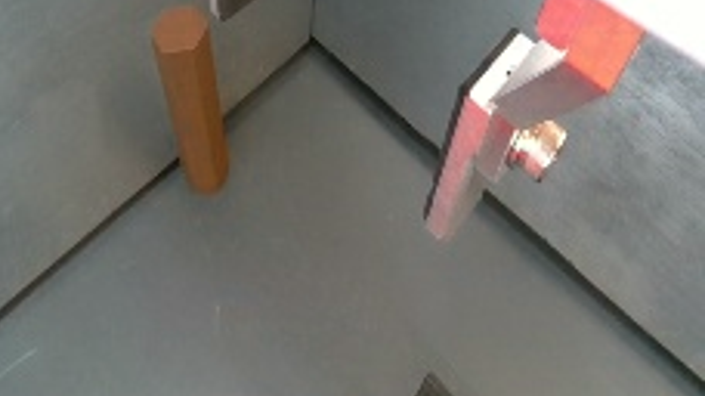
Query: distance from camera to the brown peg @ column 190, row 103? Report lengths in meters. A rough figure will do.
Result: The depth is 0.29 meters.
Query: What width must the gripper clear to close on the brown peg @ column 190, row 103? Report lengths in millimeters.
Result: 30 millimeters or so.
